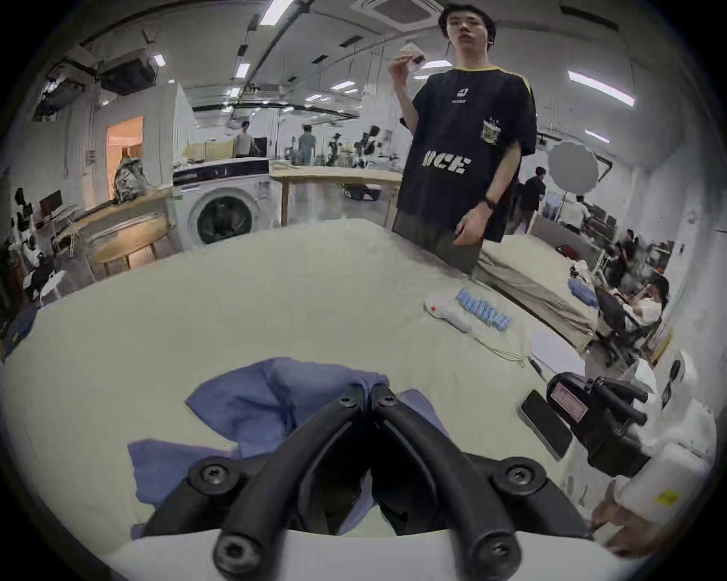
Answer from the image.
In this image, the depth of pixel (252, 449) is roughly 21.6 cm.
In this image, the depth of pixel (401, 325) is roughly 46.9 cm.
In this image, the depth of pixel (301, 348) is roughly 38.0 cm.
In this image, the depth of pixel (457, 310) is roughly 49.3 cm.
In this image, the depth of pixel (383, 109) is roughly 474.3 cm.
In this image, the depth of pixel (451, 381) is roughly 35.9 cm.
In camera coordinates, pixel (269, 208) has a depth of 119.7 cm.
